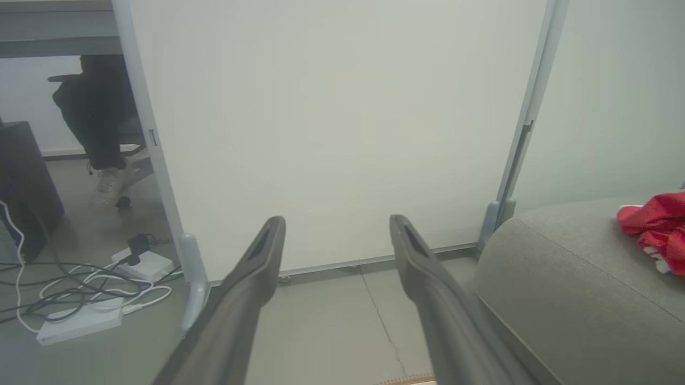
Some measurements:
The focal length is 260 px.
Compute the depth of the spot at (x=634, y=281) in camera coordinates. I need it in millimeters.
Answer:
376 mm
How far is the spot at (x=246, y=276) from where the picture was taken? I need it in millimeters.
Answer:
78 mm
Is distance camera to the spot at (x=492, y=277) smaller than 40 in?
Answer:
Yes
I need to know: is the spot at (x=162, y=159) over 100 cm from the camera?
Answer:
No
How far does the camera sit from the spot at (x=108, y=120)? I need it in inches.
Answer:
44.6 in
